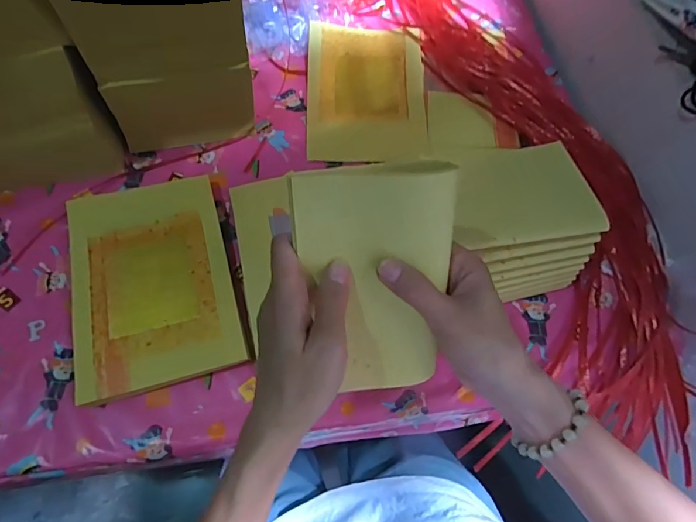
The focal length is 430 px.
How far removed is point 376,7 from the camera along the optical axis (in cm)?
67.3

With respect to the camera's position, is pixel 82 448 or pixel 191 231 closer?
pixel 82 448

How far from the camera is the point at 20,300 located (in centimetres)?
44.9

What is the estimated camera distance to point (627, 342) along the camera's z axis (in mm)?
457

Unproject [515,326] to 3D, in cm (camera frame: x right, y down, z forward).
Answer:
(18.2, 7.1, 47.5)

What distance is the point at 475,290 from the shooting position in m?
0.293

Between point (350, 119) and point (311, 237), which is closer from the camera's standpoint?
point (311, 237)

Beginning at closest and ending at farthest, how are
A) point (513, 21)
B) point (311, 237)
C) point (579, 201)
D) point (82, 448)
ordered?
point (311, 237)
point (82, 448)
point (579, 201)
point (513, 21)

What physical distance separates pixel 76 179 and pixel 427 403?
0.477 meters

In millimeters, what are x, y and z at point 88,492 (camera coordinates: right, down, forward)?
(-603, 537, 991)

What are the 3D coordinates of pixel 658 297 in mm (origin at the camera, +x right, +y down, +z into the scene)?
(333, 39, 473)

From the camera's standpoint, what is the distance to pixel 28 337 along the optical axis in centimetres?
43.4

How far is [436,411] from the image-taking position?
437 mm

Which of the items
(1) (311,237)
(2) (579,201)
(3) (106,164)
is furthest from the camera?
(3) (106,164)

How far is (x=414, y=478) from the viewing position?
0.546 m

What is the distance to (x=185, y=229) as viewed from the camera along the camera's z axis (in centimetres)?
48.0

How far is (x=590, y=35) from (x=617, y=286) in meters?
0.349

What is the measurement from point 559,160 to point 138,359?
0.472 metres

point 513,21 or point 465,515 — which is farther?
point 513,21

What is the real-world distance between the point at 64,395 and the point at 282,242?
0.304 metres

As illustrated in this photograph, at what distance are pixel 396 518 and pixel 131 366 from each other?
14.16 inches

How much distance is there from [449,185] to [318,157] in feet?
1.041

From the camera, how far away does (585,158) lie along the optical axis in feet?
1.784
